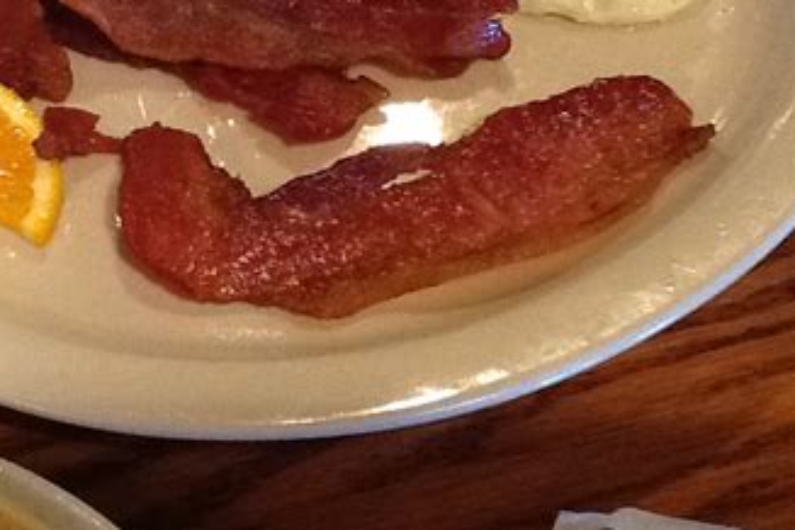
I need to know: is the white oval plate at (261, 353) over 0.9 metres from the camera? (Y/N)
N.

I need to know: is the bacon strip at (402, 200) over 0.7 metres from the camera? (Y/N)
N.

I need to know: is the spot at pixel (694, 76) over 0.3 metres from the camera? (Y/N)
Y.

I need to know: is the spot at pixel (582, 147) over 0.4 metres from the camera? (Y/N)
Y.

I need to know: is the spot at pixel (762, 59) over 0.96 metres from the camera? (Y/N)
N.

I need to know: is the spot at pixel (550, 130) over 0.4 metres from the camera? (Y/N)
Y.

